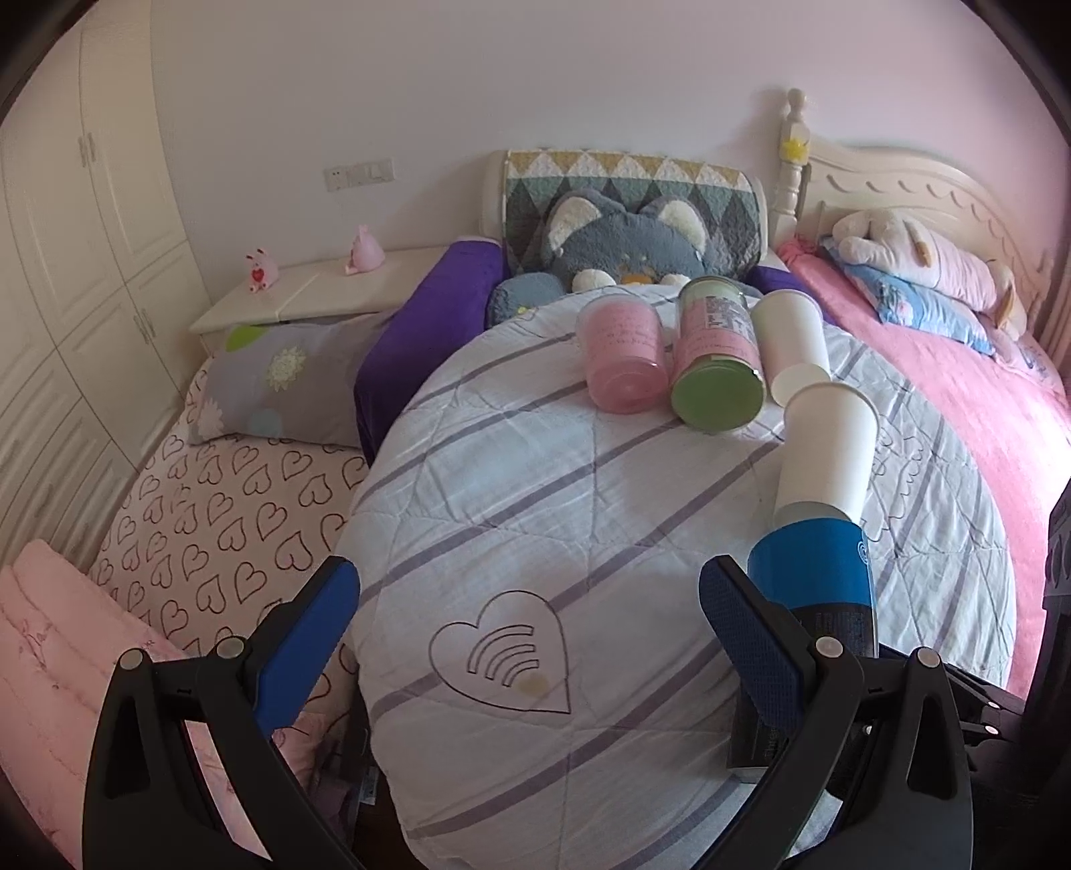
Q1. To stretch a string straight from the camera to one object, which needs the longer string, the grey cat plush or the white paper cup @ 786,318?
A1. the grey cat plush

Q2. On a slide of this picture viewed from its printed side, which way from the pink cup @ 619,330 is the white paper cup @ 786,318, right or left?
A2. right

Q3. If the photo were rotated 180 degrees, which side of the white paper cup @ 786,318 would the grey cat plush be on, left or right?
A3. right

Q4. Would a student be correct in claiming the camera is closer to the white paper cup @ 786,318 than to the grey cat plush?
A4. yes

